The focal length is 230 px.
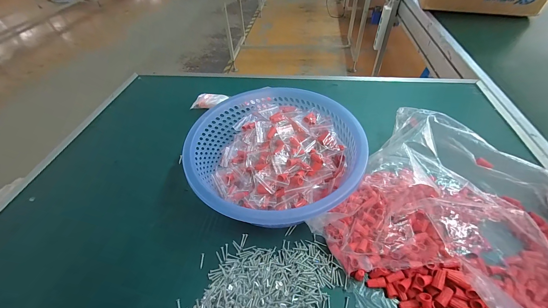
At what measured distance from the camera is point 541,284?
0.958ft

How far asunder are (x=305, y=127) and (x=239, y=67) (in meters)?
1.969

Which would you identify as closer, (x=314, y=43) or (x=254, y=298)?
(x=254, y=298)

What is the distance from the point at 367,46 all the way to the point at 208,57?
5.128ft

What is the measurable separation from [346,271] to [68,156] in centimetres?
59.3

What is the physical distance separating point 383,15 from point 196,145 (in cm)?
136.9

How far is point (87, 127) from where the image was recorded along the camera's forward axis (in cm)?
57.3

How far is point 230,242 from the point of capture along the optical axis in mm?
357

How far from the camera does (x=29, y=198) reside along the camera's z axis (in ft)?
1.431

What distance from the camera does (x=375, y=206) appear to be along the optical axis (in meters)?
0.357

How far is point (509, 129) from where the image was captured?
0.487 m

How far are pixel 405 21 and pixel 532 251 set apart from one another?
1.156 m

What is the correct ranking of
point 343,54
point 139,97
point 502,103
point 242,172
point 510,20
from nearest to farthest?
point 242,172 → point 502,103 → point 139,97 → point 510,20 → point 343,54

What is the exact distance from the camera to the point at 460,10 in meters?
0.894

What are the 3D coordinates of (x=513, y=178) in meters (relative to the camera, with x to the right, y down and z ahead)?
(0.362, 0.037, 0.353)

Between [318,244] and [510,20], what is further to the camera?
[510,20]

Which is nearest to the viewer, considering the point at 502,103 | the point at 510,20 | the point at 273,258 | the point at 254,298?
the point at 254,298

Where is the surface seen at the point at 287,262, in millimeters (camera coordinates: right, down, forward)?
(19, 154, 331)

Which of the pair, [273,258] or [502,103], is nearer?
[273,258]

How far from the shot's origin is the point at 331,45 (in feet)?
7.514

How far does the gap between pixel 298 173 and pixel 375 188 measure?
138 mm

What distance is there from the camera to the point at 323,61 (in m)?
2.129

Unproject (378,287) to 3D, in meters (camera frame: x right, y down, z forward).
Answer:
(0.136, 0.173, 0.304)
